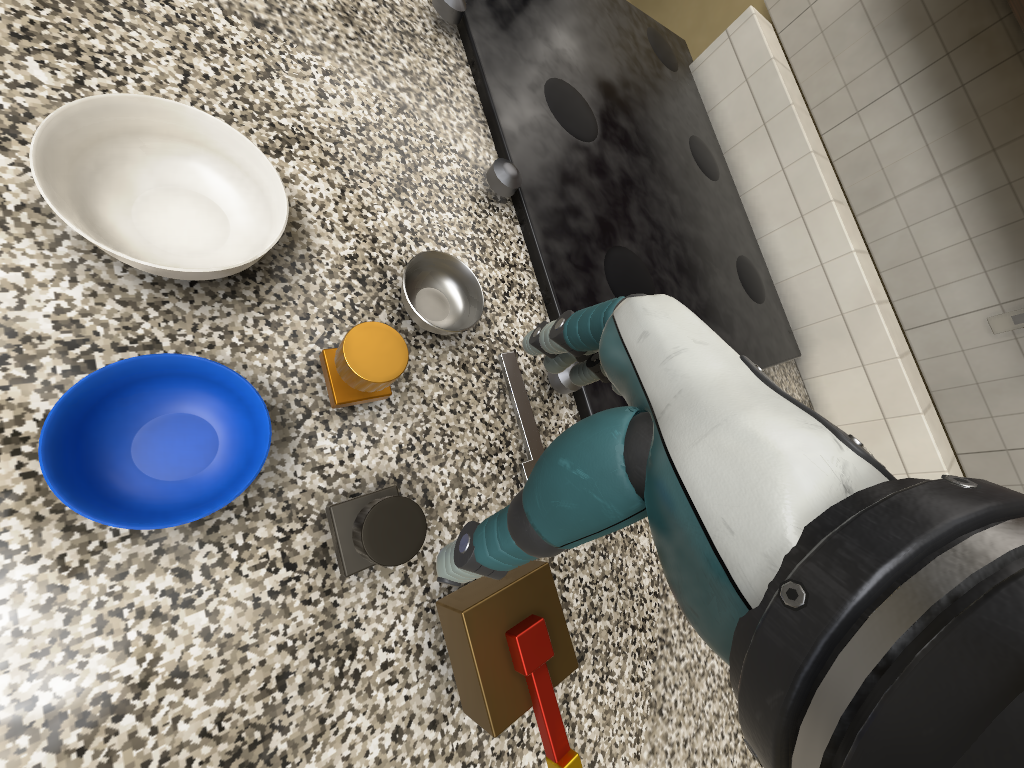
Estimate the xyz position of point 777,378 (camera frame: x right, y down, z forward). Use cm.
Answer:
(59.2, -1.2, 89.5)

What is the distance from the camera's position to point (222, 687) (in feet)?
0.89

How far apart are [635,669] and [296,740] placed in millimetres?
357

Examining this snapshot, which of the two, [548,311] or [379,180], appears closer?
[379,180]

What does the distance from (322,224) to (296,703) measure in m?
0.41

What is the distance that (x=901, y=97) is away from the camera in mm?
1429

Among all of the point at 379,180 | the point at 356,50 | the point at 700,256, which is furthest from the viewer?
the point at 700,256

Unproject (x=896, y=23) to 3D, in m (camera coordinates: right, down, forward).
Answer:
(1.350, -1.266, 1.410)

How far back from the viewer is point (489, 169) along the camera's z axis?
20.15 inches

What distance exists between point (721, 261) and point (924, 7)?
58.23 inches

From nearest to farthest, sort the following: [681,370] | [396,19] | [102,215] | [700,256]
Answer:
[681,370] → [102,215] → [396,19] → [700,256]

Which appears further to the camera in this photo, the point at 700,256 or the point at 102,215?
the point at 700,256

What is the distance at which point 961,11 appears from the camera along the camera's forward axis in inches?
51.02

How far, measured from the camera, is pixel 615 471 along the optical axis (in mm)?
95

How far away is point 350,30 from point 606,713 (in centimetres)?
83.3

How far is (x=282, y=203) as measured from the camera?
12.95 inches

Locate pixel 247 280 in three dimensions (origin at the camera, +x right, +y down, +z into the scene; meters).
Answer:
(-0.228, -0.089, 0.346)

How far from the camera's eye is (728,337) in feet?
2.53

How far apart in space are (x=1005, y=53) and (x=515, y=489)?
2.06 m

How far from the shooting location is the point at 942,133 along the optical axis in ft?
4.49

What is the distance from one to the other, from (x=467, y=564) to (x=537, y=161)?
23.30 inches

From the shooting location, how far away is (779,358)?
34.66 inches

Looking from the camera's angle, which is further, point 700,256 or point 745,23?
point 745,23
